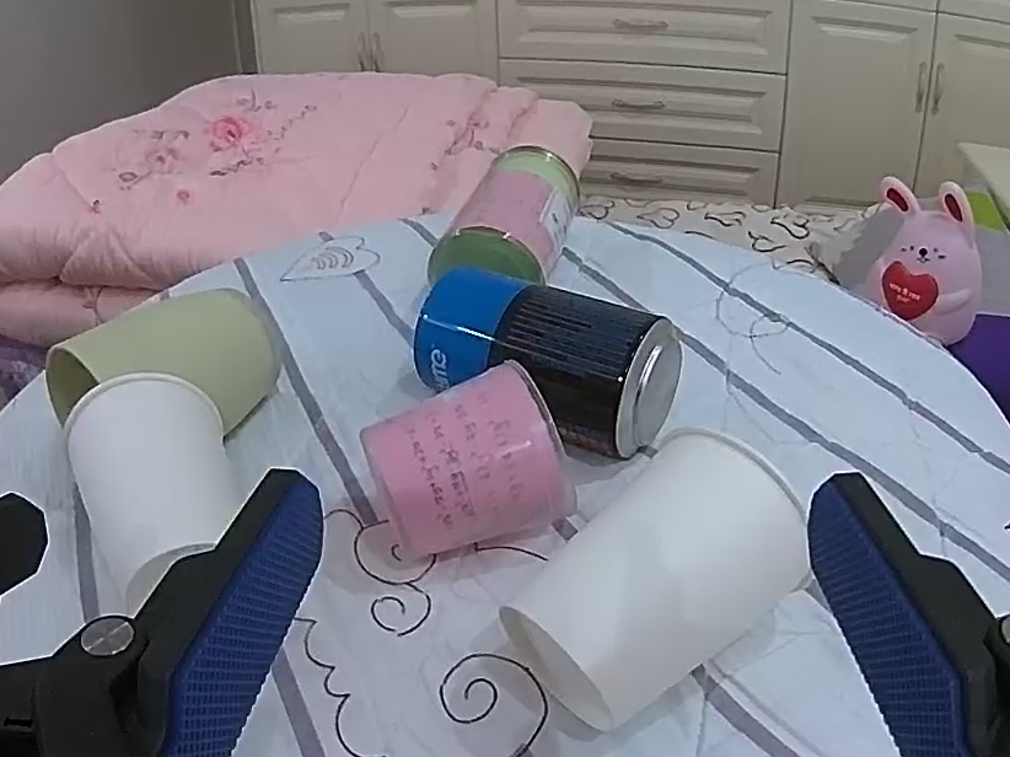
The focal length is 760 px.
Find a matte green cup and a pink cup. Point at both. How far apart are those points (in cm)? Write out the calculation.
Matte green cup: at (209, 338), depth ≈ 32.1 cm
Pink cup: at (468, 466), depth ≈ 26.5 cm
Difference across the image ≈ 13.4 cm
Depth difference = 32.1 - 26.5 = 5.6 cm
Distance = sqrt(difference across the image^2 + depth difference^2) = sqrt(13.4^2 + 5.6^2) = 14.5 cm
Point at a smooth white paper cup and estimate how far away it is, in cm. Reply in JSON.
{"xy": [687, 560], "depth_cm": 21.7}
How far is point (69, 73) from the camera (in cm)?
235.9
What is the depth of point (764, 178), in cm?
203.1
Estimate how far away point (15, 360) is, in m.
1.02
